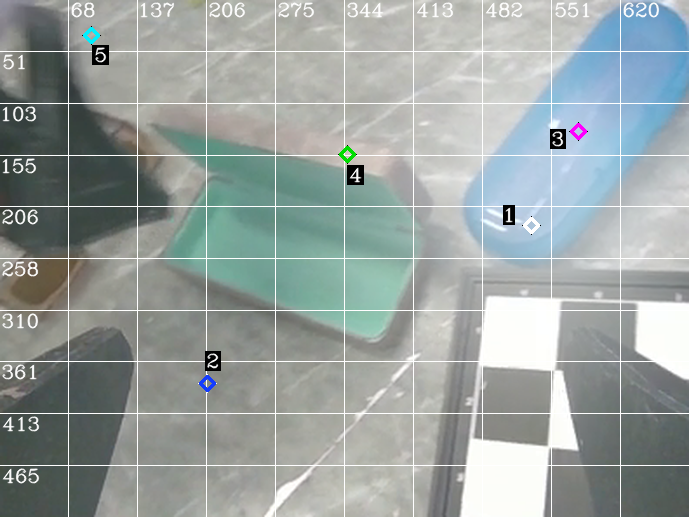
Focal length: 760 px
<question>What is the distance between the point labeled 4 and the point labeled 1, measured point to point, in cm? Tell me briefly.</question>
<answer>Roughly 9.7 centimetres in a straight line.</answer>
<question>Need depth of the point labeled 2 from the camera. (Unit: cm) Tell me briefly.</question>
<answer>Depth: 44.3 centimetres.</answer>
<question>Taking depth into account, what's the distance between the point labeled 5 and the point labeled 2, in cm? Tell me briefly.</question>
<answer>Roughly 34.0 centimetres.</answer>
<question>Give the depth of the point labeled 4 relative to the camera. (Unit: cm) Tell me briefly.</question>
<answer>36.5 centimetres from the camera.</answer>
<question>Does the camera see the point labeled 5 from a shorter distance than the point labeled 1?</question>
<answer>No.</answer>
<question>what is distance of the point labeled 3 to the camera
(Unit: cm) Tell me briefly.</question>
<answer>Approximately 37.7 centimetres.</answer>
